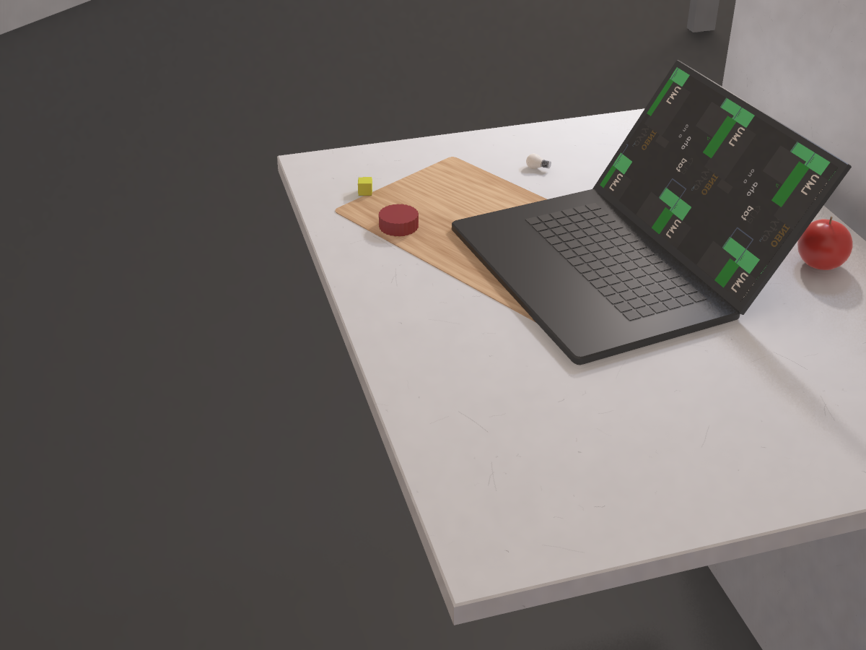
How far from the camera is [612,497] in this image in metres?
1.103

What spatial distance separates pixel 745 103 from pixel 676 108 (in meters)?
0.113

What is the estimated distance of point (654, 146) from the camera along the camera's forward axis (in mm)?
1524

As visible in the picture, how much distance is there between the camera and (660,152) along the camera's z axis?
4.958 ft

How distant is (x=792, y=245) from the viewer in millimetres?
1315

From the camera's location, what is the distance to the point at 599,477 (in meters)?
1.126

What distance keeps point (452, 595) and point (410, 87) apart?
3374 mm

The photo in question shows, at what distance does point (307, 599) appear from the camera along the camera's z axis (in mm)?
2170

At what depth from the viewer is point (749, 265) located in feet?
4.426

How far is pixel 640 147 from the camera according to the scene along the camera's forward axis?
5.063 ft

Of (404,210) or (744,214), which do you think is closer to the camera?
(744,214)

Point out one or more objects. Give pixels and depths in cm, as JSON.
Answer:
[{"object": "block", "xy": [365, 186], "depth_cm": 159.3}, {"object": "bulb", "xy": [537, 162], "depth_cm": 165.7}]

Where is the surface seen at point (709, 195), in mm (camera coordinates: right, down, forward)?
(355, -166, 1426)

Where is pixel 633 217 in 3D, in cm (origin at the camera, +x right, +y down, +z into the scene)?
(27.4, -14.7, 151.9)

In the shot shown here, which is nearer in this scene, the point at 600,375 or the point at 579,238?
the point at 600,375

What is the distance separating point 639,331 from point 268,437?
1418 mm

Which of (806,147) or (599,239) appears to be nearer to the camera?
(806,147)

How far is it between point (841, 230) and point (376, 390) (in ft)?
2.085
